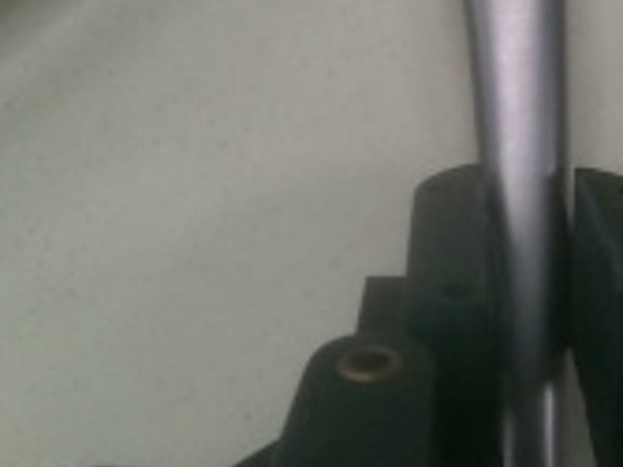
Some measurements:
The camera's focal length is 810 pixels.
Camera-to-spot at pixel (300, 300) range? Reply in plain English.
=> It's about 119 millimetres away.
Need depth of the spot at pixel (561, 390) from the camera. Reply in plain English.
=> Maybe 93 millimetres.
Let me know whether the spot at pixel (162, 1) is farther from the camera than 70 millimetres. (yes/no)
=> yes
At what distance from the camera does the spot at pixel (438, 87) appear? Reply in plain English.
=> The camera is 119 millimetres from the spot at pixel (438, 87).
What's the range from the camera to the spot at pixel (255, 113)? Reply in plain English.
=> Maybe 122 millimetres.
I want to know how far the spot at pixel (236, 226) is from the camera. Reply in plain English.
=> Roughly 121 millimetres from the viewpoint.
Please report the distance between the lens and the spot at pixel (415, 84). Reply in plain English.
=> Maybe 119 millimetres.
